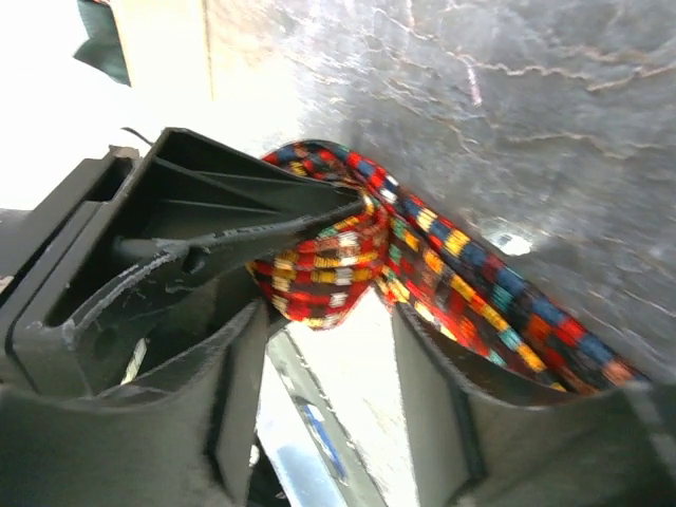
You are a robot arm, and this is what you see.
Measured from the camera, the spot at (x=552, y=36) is 0.091 metres away.
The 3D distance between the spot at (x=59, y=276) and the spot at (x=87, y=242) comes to 0.012 metres.
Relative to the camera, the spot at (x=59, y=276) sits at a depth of 0.094 metres.
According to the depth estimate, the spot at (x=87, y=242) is 0.103 metres from the camera.
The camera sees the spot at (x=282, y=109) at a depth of 0.225 metres.
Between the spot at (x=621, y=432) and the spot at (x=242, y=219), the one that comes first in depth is the spot at (x=621, y=432).
